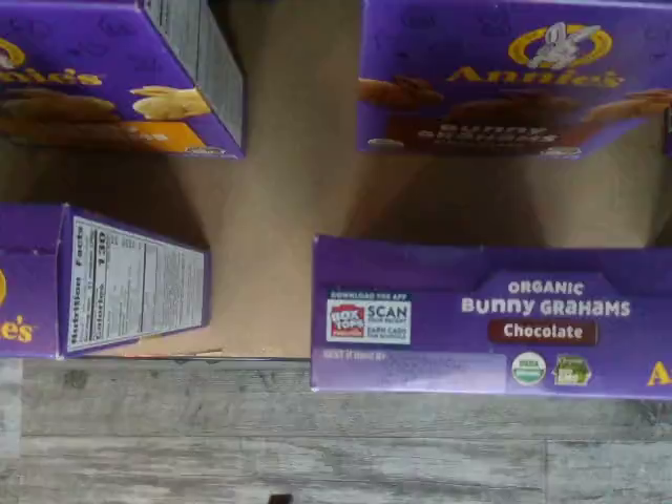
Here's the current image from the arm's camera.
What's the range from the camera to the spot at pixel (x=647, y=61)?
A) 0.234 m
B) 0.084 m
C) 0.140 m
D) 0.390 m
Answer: A) 0.234 m
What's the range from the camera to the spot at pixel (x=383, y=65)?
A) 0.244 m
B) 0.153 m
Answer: A) 0.244 m
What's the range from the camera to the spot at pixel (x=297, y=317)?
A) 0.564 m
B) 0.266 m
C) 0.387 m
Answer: C) 0.387 m
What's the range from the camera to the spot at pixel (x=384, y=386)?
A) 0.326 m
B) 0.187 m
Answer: B) 0.187 m
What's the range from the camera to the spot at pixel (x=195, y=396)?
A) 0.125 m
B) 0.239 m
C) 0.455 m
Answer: C) 0.455 m
